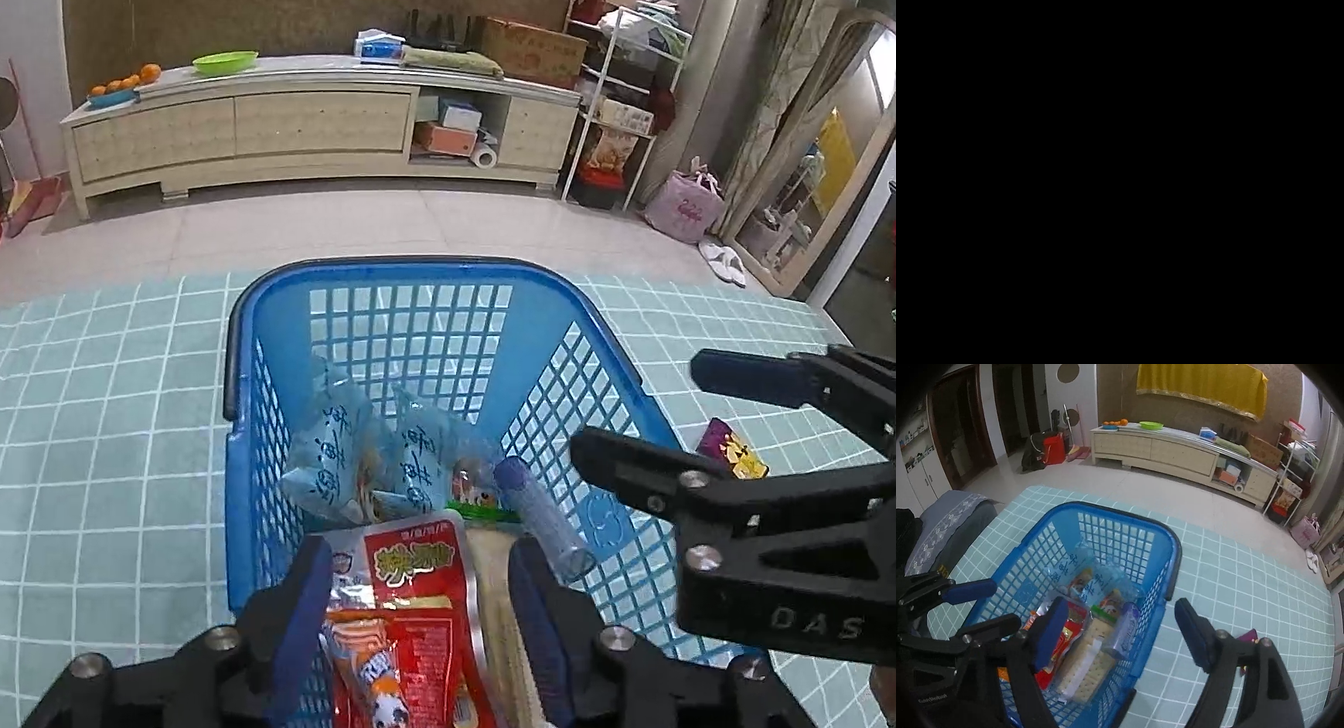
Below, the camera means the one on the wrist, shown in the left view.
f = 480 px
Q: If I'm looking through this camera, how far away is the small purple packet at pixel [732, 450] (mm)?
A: Around 343 mm
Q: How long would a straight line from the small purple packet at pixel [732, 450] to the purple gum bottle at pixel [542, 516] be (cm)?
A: Around 22.7 cm
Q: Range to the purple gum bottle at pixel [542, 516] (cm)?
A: Around 22.2 cm
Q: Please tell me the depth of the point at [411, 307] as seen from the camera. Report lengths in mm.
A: Around 243 mm
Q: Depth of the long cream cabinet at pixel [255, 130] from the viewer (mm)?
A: Around 1180 mm
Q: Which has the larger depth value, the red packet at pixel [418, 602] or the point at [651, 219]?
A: The point at [651, 219]
